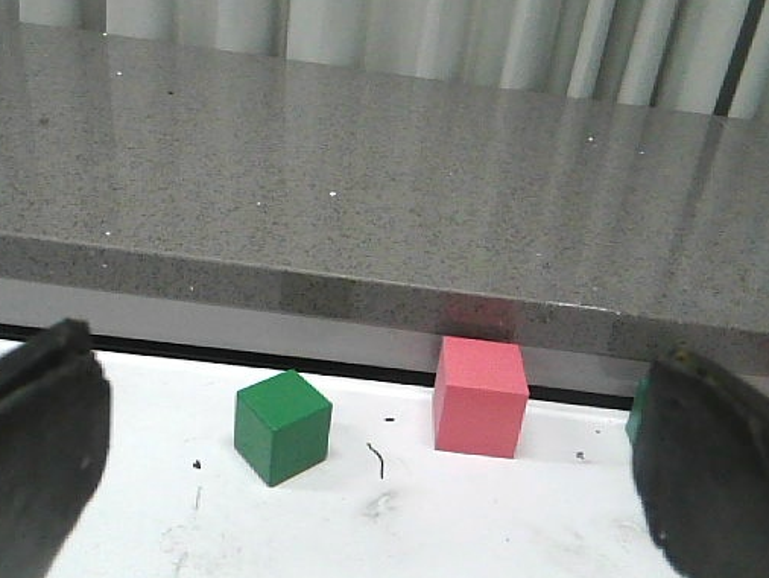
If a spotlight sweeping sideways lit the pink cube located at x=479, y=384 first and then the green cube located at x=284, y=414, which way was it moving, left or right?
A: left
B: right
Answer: A
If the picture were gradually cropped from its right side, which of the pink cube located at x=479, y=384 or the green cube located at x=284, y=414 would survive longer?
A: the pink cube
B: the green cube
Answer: B
